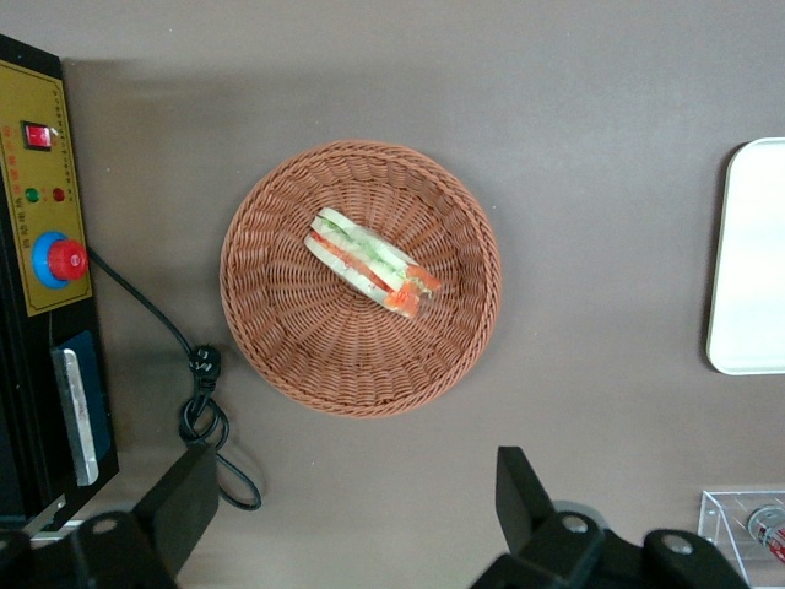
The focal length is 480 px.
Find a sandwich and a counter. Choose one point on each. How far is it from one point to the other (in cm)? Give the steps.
Sandwich: at (372, 261), depth ≈ 43.3 cm
Counter: at (589, 146), depth ≈ 51.1 cm
Offset in the image plane ≈ 26.5 cm
Depth offset = 51.1 - 43.3 = 7.8 cm
Straight-line distance = √(offset in the image plane² + depth offset²) = √(26.5² + 7.8²) = 27.6 cm
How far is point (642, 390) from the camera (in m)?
0.575
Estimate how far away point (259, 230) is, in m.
0.506
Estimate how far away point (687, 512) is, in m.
0.612
